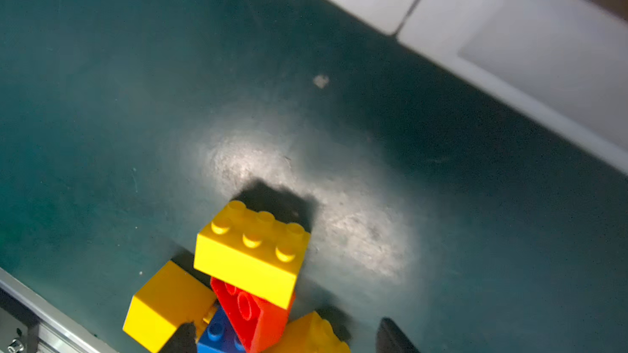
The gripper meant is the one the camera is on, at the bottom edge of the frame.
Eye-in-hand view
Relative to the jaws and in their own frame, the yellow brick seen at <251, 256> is 0.4 inches left, 0.1 inches up and 1.4 inches forward.
